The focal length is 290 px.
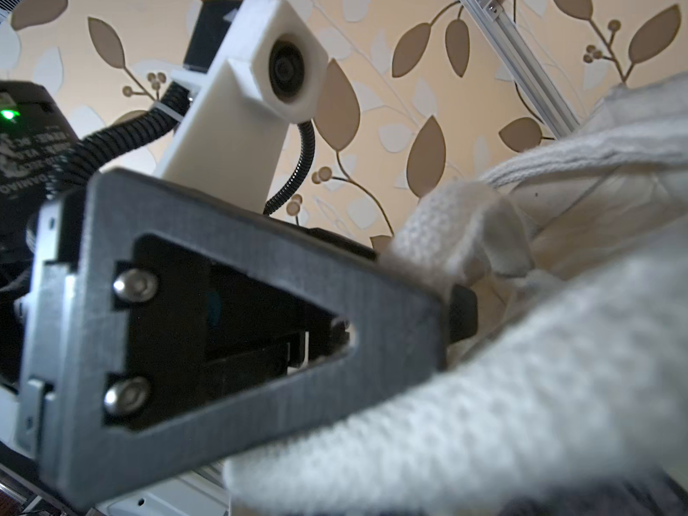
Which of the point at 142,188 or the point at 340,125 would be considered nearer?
the point at 142,188

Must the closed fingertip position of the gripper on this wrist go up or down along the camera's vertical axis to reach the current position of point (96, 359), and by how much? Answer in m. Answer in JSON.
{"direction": "up", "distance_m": 0.029}

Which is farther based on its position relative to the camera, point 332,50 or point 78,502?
point 332,50

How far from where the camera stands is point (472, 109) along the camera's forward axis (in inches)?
22.73

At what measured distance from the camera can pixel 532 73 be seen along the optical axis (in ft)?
1.807

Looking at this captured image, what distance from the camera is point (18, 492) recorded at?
11.23 inches

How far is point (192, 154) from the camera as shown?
87 mm

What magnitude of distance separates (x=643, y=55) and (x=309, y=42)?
23.46 inches

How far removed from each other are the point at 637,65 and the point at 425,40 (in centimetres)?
34.4

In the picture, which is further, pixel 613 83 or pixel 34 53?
pixel 34 53

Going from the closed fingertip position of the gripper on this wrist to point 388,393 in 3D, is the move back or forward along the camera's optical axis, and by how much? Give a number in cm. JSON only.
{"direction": "back", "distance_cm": 4.6}

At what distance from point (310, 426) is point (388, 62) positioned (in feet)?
2.082

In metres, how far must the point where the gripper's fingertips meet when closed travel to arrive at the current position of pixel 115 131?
0.122

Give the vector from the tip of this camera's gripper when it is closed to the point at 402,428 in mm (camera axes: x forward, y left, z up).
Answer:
(-47, -7, 22)

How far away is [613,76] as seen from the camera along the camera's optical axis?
0.459 m

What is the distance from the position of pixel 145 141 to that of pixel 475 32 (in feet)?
2.211

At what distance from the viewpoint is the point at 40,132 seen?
12.8cm

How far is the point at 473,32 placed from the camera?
1.814 feet

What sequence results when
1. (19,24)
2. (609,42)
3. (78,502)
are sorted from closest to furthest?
(78,502) < (609,42) < (19,24)

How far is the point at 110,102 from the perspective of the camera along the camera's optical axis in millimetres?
533

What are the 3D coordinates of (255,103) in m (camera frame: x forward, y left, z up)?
(0.098, 0.030, 0.049)

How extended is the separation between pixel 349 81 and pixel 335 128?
0.087m

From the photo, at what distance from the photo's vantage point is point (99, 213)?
6.4 cm

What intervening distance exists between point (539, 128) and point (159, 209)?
74.7 centimetres

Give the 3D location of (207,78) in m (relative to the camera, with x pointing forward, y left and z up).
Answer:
(0.091, 0.043, 0.053)

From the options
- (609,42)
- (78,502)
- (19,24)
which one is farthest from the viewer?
(19,24)

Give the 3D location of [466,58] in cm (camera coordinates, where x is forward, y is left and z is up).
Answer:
(56.0, -24.7, 37.5)
